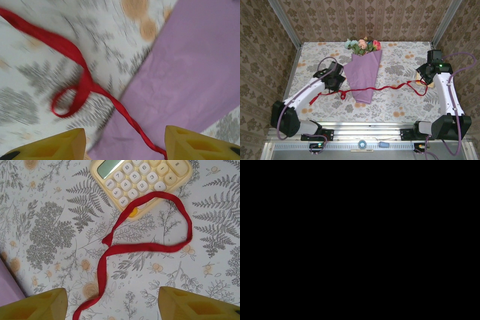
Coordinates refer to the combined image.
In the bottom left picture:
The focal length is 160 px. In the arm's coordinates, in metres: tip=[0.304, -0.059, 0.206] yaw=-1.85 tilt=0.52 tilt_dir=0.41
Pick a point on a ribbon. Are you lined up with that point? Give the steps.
Ribbon: at (142, 247)
Where the gripper would land: (149, 250)
Gap right in the image ≈ -0.012 m
Gap up in the image ≈ 0.005 m
Image right, in the arm's axes = (cos(yaw), sin(yaw)) = (cos(-1.85), sin(-1.85)) = (-0.276, -0.961)
Image up, in the arm's axes = (-sin(yaw), cos(yaw)) = (0.961, -0.276)
Move = gap right × image right + gap up × image up = -0.012 × (-0.276, -0.961) + 0.005 × (0.961, -0.276) = (0.008, 0.010) m
Target = tip + move = (0.304, -0.059) + (0.008, 0.010) = (0.312, -0.049) m
Length of the move = √(0.008² + 0.010²) = 0.013 m
Lined up (within 0.02 m)? 0.013 < 0.02, so yes
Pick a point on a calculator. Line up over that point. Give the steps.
Calculator: at (142, 167)
Where the gripper would land: (149, 250)
Gap right in the image ≈ -0.006 m
Gap up in the image ≈ 0.130 m
Image right, in the arm's axes = (cos(yaw), sin(yaw)) = (cos(-1.85), sin(-1.85)) = (-0.276, -0.961)
Image up, in the arm's axes = (-sin(yaw), cos(yaw)) = (0.961, -0.276)
Move = gap right × image right + gap up × image up = -0.006 × (-0.276, -0.961) + 0.130 × (0.961, -0.276) = (0.127, -0.030) m
Target = tip + move = (0.304, -0.059) + (0.127, -0.030) = (0.431, -0.089) m
Length of the move = √(0.127² + (-0.030)²) = 0.130 m
Already lined up (within 0.02 m)? 0.130 ≥ 0.02, so no
